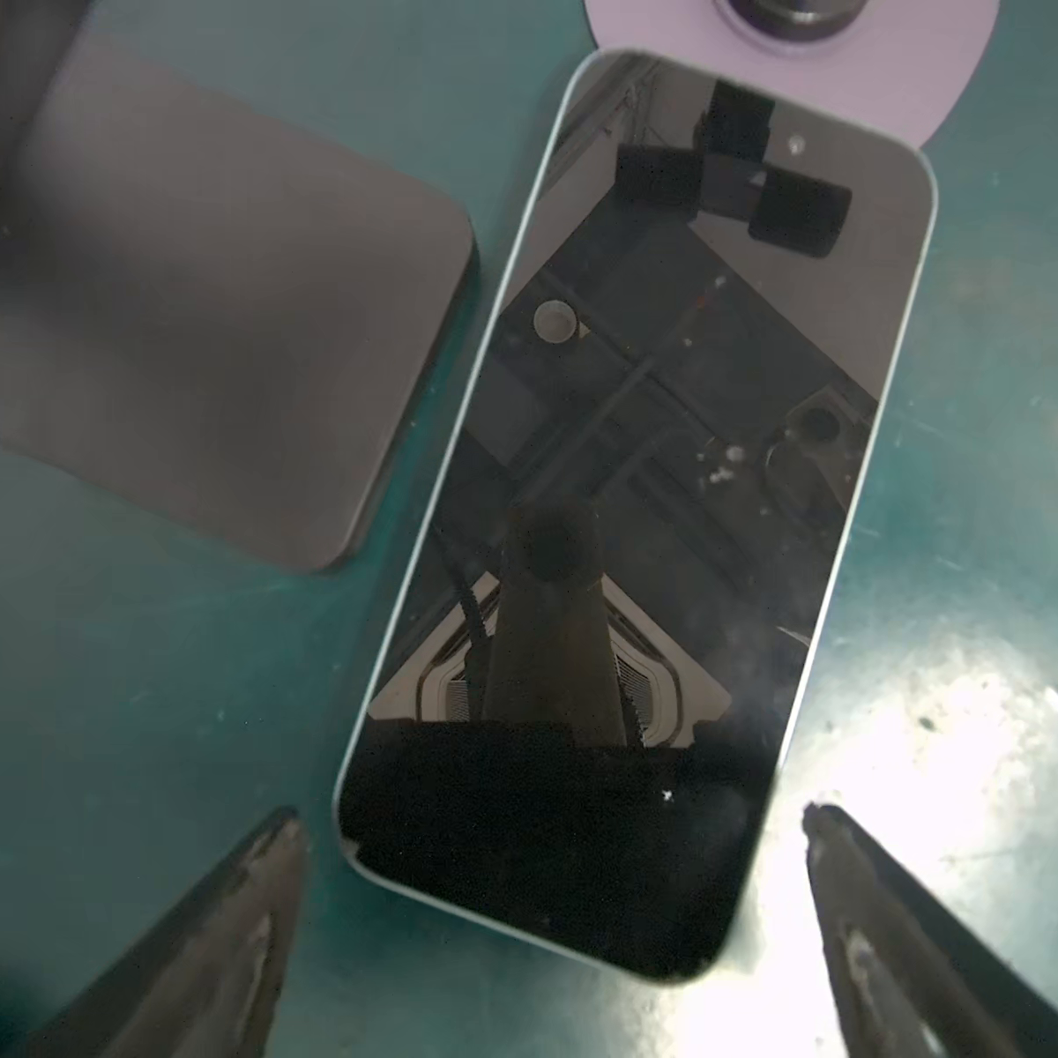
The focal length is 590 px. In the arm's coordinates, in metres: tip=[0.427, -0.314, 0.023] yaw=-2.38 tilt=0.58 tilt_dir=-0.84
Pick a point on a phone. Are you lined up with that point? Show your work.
Phone: at (560, 765)
Where the gripper would land: (547, 835)
Gap right in the picture ~ 0.002 m
Gap up in the picture ~ 0.011 m
Picture right, in the arm's axes = (cos(yaw), sin(yaw)) = (cos(-2.38), sin(-2.38)) = (-0.724, -0.690)
Picture up, in the arm's axes = (-sin(yaw), cos(yaw)) = (0.690, -0.724)
Move = gap right * picture right + gap up * picture up = 0.002 * (-0.724, -0.690) + 0.011 * (0.690, -0.724) = (0.006, -0.009) m
Goal = tip + move = (0.427, -0.314) + (0.006, -0.009) = (0.433, -0.323) m
Length of the move = sqrt(0.006**2 + (-0.009)**2) = 0.011 m
Lined up (within 0.02 m)? 0.011 < 0.02, so yes
